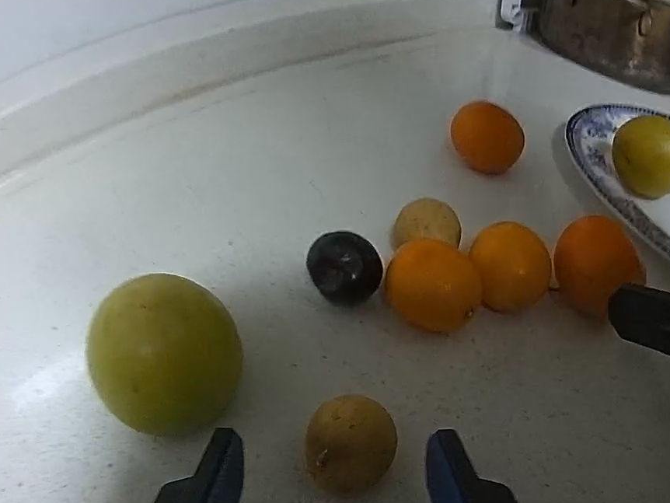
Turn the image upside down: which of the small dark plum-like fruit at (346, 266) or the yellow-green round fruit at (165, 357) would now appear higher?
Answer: The yellow-green round fruit
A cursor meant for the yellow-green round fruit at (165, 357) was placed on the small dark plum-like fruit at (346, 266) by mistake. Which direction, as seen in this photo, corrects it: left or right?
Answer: Left
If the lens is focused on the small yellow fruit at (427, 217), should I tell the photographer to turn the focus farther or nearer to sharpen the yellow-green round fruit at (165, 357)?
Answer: Nearer
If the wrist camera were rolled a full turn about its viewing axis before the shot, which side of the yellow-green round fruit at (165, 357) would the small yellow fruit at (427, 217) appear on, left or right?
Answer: Right
